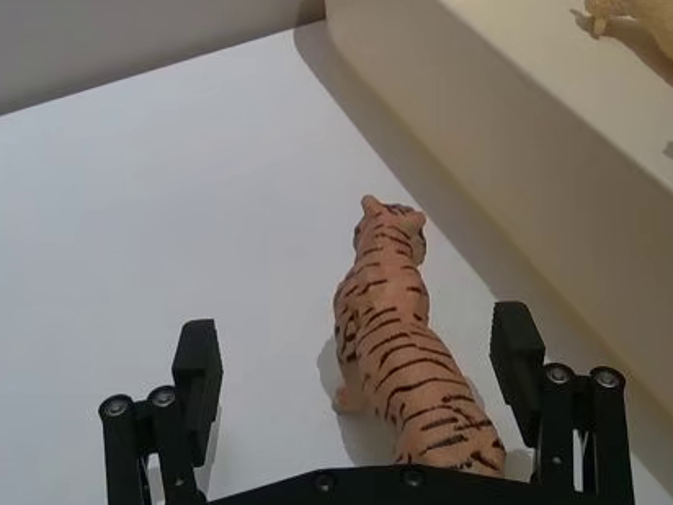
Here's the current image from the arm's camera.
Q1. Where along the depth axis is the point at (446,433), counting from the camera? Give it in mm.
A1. 154

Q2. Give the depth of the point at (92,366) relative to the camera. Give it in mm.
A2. 207

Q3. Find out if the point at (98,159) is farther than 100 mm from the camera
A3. yes

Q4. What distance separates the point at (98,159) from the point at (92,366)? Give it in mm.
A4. 93

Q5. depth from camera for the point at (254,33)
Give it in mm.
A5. 310

